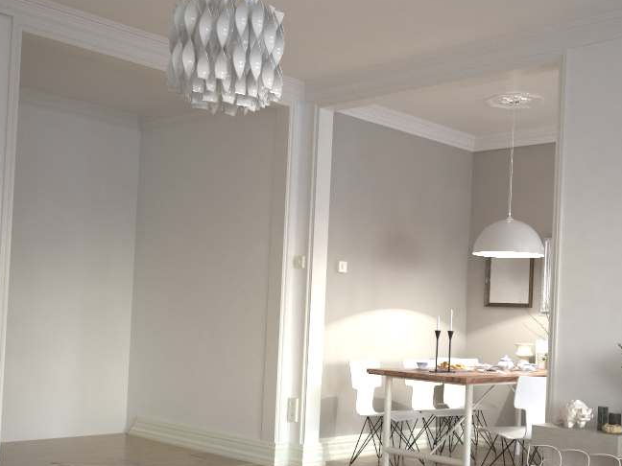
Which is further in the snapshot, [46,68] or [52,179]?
[52,179]

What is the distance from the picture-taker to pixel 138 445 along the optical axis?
6.80 meters

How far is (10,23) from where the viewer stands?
192 inches

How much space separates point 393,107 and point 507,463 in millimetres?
2966

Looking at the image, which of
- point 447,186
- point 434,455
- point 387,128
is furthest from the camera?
point 447,186

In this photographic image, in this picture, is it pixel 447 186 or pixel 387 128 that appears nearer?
pixel 387 128

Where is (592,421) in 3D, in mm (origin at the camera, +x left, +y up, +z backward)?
(-1518, -1014, -4452)

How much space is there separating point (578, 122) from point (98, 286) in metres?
4.37

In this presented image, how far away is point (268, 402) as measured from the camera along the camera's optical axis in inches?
242

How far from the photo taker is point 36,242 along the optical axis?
701 centimetres

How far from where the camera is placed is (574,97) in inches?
187

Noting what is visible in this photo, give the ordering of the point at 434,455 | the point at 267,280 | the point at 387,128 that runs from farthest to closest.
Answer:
the point at 387,128 → the point at 267,280 → the point at 434,455

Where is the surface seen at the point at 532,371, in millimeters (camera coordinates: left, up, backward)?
(-1676, -1048, -6311)

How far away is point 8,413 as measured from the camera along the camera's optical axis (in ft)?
22.2

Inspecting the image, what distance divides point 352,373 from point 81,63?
9.54 feet

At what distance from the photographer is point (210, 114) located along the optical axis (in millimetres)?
6973

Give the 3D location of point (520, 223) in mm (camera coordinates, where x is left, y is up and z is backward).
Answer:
(-1542, 68, -6206)

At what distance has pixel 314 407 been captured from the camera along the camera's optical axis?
6.13 metres

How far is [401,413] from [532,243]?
156 centimetres

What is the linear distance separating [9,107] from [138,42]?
3.10 ft

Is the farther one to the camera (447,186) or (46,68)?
(447,186)

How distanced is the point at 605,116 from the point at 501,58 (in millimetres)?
804

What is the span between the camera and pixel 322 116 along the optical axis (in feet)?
20.7
